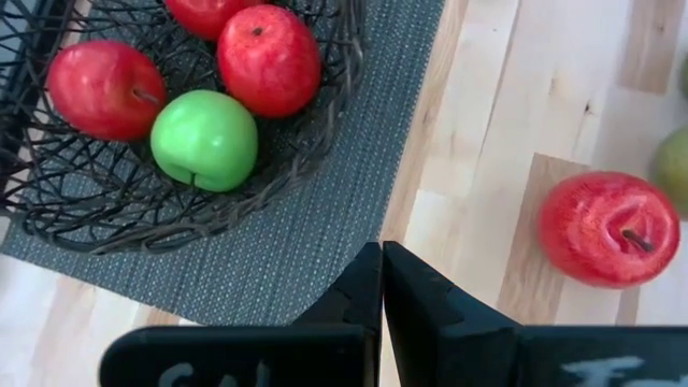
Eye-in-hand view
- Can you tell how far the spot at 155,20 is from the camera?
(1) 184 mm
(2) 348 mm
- (2)
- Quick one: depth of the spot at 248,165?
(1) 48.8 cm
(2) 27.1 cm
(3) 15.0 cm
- (2)
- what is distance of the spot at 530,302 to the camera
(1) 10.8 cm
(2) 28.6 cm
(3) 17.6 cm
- (2)
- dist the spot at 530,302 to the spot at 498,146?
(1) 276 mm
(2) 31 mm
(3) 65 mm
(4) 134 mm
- (4)
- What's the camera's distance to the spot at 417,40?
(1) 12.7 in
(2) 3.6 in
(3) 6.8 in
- (1)
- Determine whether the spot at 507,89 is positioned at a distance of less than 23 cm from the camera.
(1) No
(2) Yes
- (1)
